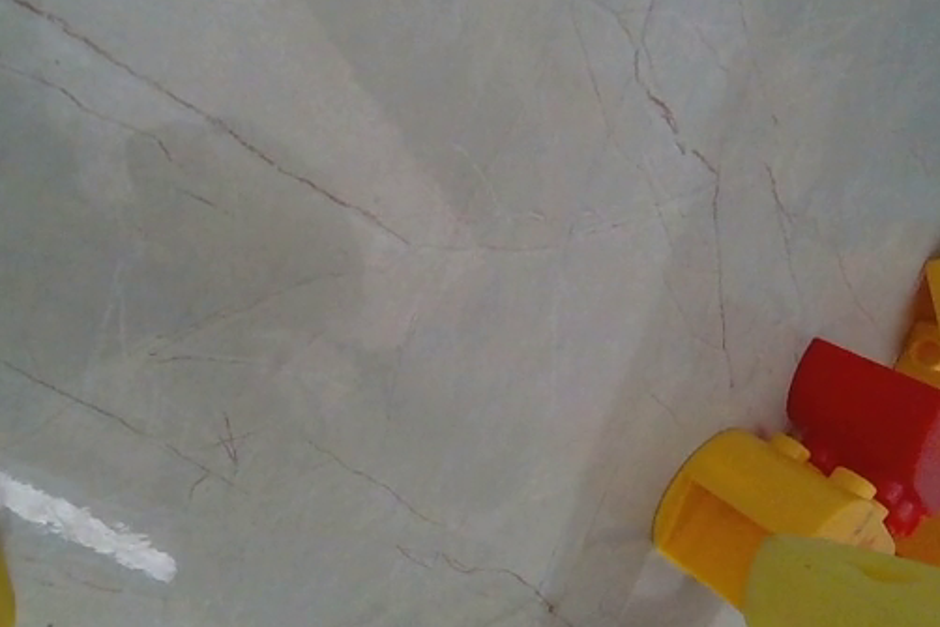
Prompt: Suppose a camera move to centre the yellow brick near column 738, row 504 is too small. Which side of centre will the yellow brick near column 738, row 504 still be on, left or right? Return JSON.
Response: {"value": "right"}

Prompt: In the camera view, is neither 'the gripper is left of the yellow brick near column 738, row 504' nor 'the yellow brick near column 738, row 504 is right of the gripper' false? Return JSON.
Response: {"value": "yes"}

